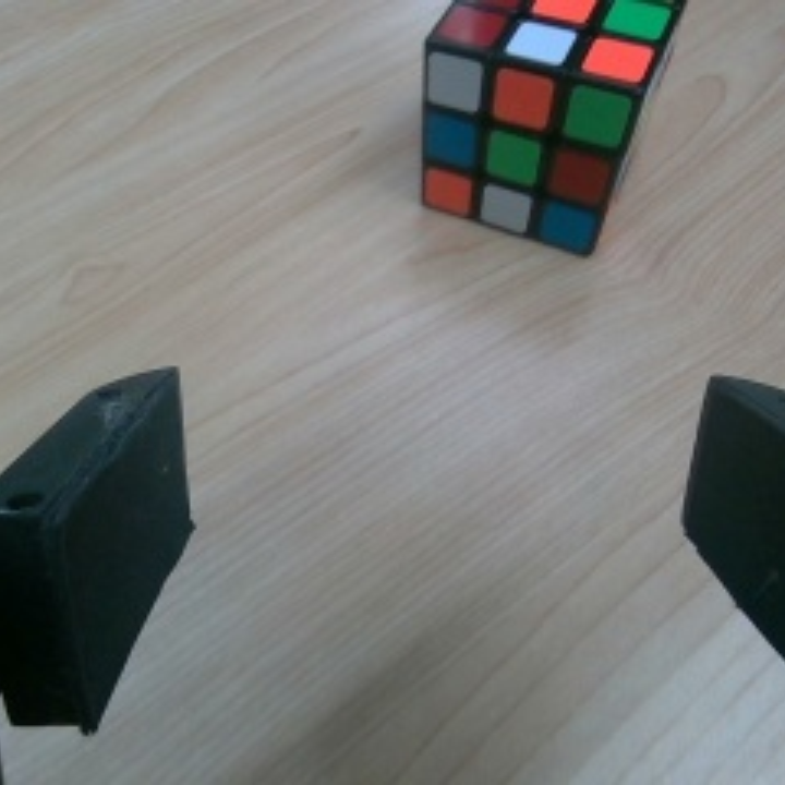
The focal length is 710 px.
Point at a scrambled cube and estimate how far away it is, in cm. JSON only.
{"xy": [544, 67], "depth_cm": 17.1}
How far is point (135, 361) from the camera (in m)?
0.20
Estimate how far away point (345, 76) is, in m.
0.26
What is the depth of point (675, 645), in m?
0.15
